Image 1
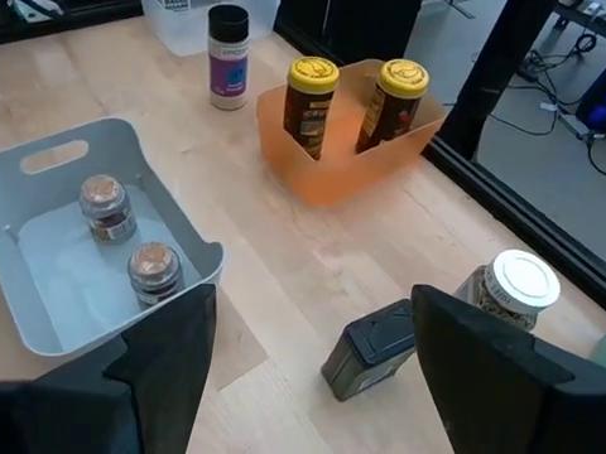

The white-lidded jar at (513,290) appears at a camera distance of 10.8 inches.
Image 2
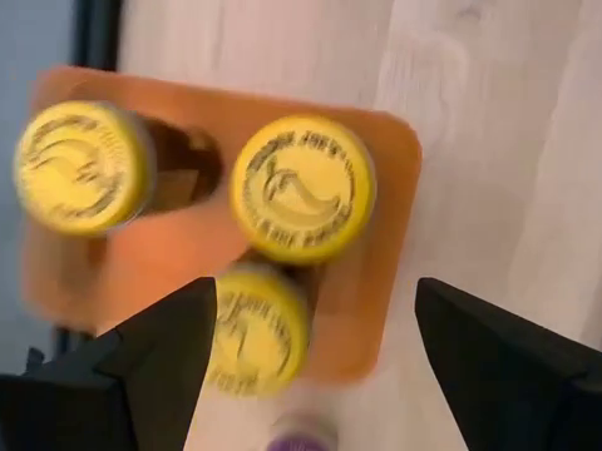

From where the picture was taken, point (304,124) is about 5.0 inches away.
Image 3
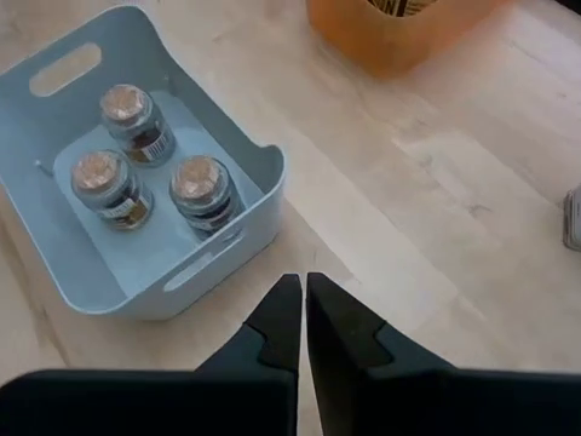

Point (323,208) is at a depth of 11.4 inches.
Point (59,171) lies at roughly 12.1 inches from the camera.
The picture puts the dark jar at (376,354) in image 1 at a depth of 10.2 inches.
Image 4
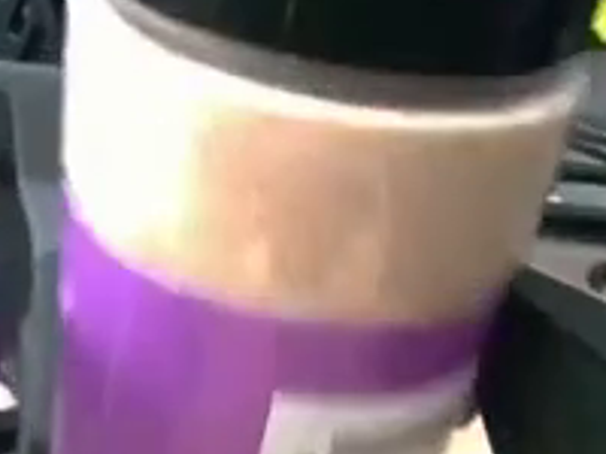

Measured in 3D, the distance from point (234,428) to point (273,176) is 0.9 inches.
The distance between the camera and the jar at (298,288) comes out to 3.1 inches.
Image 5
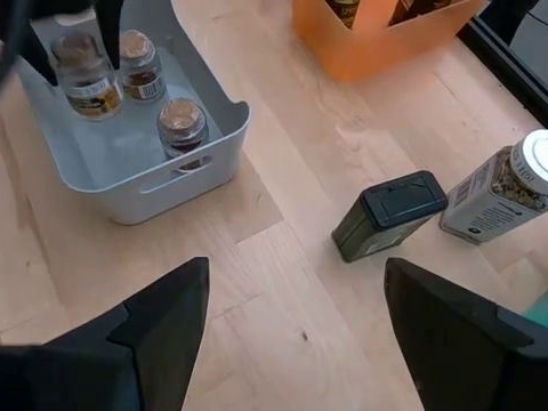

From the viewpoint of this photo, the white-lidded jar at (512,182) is 10.2 inches away.
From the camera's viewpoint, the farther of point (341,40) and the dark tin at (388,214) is point (341,40).
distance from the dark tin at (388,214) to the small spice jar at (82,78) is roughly 9.0 inches
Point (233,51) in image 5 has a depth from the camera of 15.6 inches.
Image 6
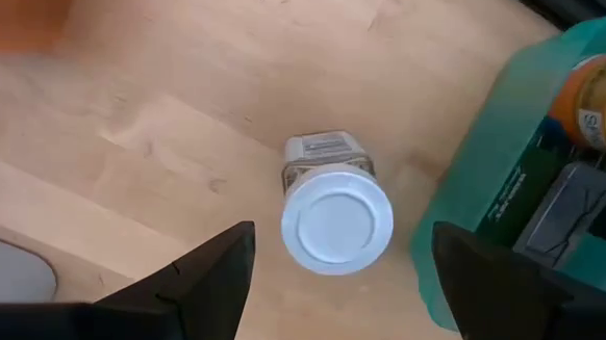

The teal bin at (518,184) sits 6.7 inches from the camera.
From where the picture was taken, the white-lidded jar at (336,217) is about 5.0 inches away.
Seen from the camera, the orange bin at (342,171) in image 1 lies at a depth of 15.6 inches.
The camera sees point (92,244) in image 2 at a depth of 9.8 inches.
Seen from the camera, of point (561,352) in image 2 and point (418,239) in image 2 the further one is point (418,239) in image 2.
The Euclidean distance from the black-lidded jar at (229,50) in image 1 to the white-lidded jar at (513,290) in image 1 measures 14.5 inches.
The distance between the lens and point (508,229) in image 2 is 9.1 inches.
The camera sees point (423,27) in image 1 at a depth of 102.8 inches.
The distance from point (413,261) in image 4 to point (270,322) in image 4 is 0.5 inches.
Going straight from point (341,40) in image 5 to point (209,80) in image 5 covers 5.1 inches.
